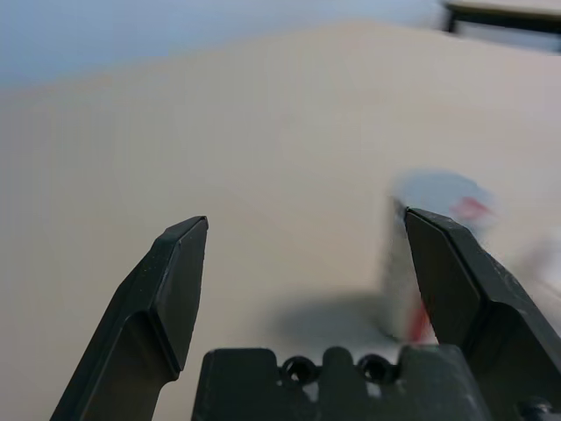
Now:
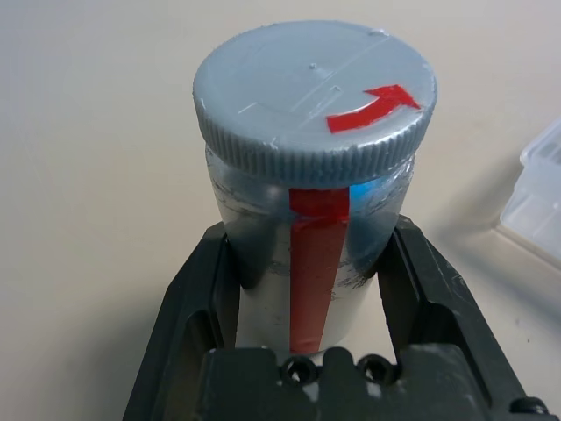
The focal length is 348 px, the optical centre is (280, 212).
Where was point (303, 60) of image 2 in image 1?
[441, 189]
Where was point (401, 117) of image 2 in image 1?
[482, 214]
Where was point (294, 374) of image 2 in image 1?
on the gripper
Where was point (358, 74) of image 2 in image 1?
[464, 196]
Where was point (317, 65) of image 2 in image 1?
[447, 191]
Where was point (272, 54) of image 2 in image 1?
[427, 185]
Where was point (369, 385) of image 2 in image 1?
on the gripper
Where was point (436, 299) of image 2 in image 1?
on the gripper
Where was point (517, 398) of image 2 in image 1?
on the gripper
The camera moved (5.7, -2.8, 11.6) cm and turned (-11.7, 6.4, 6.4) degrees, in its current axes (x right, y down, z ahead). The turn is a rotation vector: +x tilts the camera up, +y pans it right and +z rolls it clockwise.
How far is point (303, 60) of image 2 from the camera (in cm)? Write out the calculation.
In image 1: (441, 189)
Lens distortion: small
Without the rotation = (441, 189) rotated by (11.7, -6.4, -6.4) degrees = (394, 102)
Disparity in x = 394 - 303 = 91 px
Pixels from centre = 394 - 280 = 114 px
Depth = (focal length * move right - pixels from centre * move ahead) / disparity = (348 * 5.7 - 114 * 11.6) / 91 = (1983.6 - 1322.4) / 91 = 661.2 / 91 = 7.3 cm
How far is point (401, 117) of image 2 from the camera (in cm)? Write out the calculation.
In image 1: (482, 214)
Lens distortion: small
Without the rotation = (482, 214) rotated by (11.7, -6.4, -6.4) degrees = (432, 124)
Disparity in x = 432 - 401 = 31 px
Pixels from centre = 432 - 280 = 152 px
Depth = (focal length * move right - pixels from centre * move ahead) / disparity = (348 * 5.7 - 152 * 11.6) / 31 = (1983.6 - 1763.2) / 31 = 220.4 / 31 = 7.1 cm
